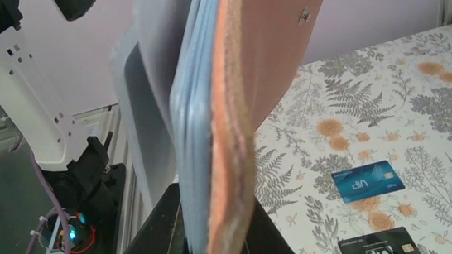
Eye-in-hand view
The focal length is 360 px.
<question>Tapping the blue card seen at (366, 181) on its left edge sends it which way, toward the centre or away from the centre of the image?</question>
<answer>away from the centre</answer>
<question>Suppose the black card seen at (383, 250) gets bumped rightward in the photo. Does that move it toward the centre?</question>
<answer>no</answer>
